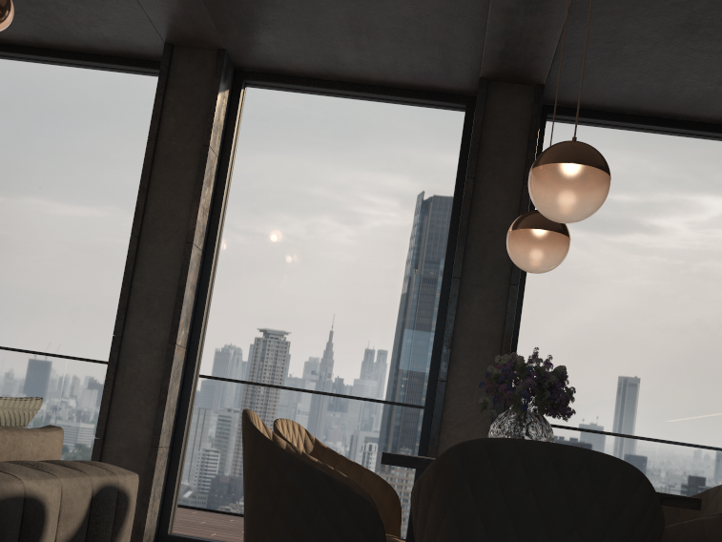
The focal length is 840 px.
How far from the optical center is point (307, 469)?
2.16m

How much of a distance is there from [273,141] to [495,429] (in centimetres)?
321

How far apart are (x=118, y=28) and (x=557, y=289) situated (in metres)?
3.04

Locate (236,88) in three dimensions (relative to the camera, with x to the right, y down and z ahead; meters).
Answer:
(-0.78, -1.14, 5.48)

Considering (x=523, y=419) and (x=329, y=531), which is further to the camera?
(x=523, y=419)

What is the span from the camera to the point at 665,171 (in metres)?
5.19

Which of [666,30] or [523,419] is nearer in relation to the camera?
[523,419]

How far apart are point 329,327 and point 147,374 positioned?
111cm

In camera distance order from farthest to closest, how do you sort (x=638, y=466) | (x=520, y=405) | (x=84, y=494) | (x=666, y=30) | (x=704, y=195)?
(x=704, y=195) > (x=638, y=466) > (x=666, y=30) > (x=520, y=405) > (x=84, y=494)

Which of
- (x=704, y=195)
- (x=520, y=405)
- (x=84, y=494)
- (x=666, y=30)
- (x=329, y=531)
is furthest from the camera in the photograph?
(x=704, y=195)

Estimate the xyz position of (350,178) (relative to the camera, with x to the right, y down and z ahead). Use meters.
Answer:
(-0.06, -0.57, 5.34)

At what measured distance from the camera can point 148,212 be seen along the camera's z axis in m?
5.11

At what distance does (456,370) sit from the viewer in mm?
4760

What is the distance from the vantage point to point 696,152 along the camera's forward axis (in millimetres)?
5200

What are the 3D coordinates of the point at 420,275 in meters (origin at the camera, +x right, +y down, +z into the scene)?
(0.36, 0.03, 5.17)

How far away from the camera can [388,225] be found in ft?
17.2

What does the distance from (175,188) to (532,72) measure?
219 centimetres

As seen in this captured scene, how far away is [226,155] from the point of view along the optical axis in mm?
5388

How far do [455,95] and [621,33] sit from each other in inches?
48.1

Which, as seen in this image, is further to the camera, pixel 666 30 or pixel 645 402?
pixel 645 402

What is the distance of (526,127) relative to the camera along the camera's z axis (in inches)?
198

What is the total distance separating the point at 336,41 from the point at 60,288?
2269mm

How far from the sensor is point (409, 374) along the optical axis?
5.04 meters
